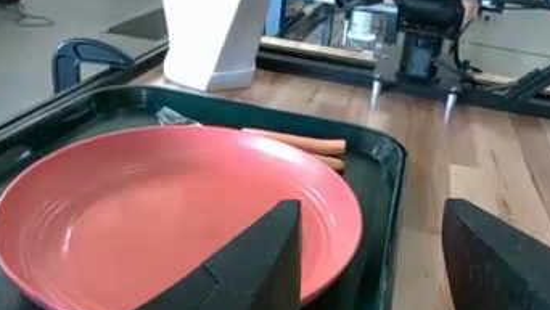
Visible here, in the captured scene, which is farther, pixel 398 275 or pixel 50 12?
pixel 50 12

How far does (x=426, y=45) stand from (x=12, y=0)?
3918 mm

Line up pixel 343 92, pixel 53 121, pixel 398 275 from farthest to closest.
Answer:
pixel 343 92 → pixel 53 121 → pixel 398 275

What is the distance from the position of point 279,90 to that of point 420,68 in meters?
0.203

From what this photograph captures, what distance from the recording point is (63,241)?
1.242ft

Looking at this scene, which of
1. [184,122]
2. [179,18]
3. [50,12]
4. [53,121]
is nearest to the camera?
[53,121]

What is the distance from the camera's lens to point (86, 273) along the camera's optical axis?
0.354 metres

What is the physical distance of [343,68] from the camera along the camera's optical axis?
771 mm

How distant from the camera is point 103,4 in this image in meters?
4.343

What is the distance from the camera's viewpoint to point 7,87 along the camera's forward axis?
8.823 ft

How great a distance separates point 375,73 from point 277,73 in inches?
5.73

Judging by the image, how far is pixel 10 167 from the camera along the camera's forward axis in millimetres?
475

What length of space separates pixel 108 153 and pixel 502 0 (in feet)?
5.489

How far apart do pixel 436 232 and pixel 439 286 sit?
7.1 cm

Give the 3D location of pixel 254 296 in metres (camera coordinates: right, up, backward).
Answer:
(-0.002, -0.018, -0.067)

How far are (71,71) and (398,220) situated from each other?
47.6 cm

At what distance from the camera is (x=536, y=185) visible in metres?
0.517

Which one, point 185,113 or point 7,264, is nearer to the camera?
point 7,264

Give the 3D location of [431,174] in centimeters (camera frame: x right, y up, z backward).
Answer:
(16.3, -2.0, -52.6)

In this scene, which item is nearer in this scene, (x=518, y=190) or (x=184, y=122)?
(x=518, y=190)

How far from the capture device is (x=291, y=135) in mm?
552

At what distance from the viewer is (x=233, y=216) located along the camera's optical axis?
1.402 ft

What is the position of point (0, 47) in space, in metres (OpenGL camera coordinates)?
(-1.609, 0.642, -3.233)
